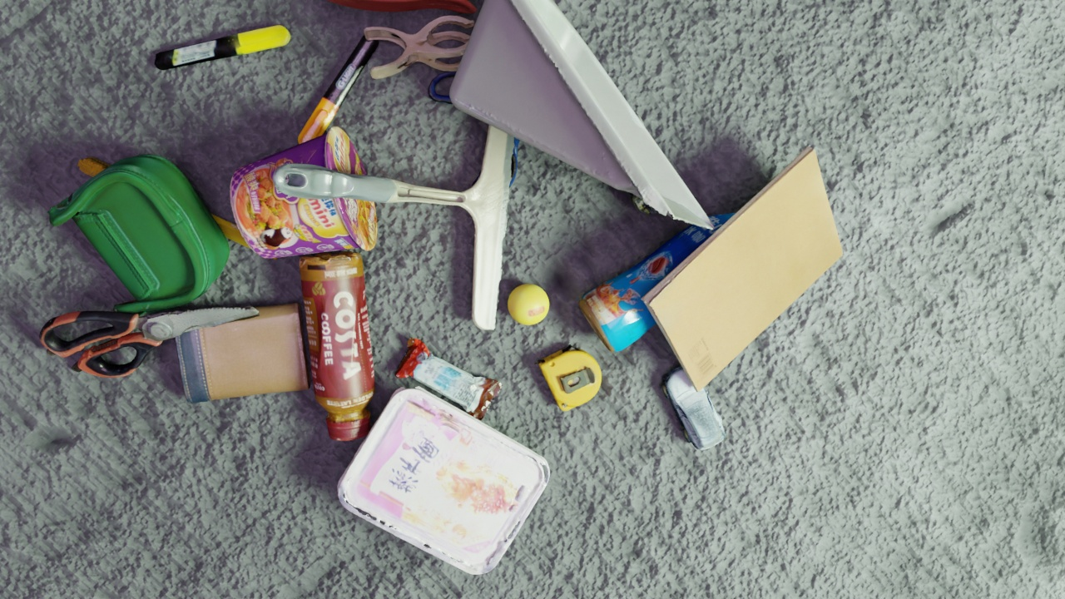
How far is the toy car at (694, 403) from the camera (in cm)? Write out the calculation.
Edges: (674, 368), (714, 446)
True span: about 8.9 cm
Span in the image = sqrt((714 - 674)^2 + (446 - 368)^2) = 88 px
Focal length: about 760 px
Distance from the camera = focal length * true span / span in the image = 760 * 8.9 / 88 = 76.9 cm
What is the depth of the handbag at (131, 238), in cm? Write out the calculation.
Edges: (99, 172), (196, 299)
True span: about 14.1 cm
Span in the image = sqrt((196 - 99)^2 + (299 - 172)^2) = 160 px
Distance from the camera = focal length * true span / span in the image = 760 * 14.1 / 160 = 67.0 cm
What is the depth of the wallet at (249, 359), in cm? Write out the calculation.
Edges: (178, 359), (303, 345)
True span: about 11.9 cm
Span in the image = sqrt((303 - 178)^2 + (359 - 345)^2) = 126 px
Distance from the camera = focal length * true span / span in the image = 760 * 11.9 / 126 = 71.8 cm
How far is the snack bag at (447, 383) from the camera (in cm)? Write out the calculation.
Edges: (404, 356), (492, 401)
True span: about 9.7 cm
Span in the image = sqrt((492 - 404)^2 + (401 - 356)^2) = 99 px
Distance from the camera = focal length * true span / span in the image = 760 * 9.7 / 99 = 74.5 cm
